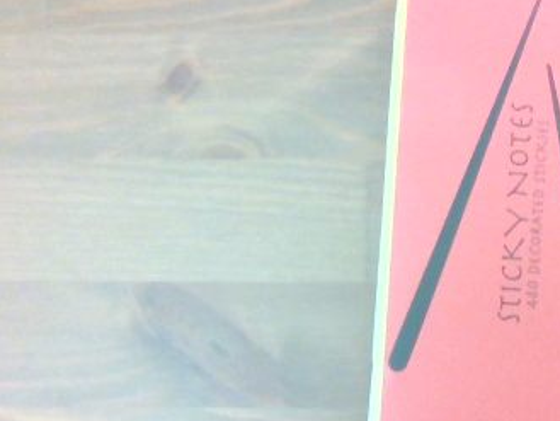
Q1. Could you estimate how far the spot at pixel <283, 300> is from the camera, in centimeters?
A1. 37 cm

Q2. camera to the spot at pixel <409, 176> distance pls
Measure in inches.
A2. 14 in

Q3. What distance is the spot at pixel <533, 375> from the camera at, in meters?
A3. 0.36 m

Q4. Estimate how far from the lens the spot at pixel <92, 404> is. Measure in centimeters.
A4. 37 cm

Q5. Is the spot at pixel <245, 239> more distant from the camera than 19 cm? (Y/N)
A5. Y

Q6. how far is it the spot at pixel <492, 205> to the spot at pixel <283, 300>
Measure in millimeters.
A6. 82 mm

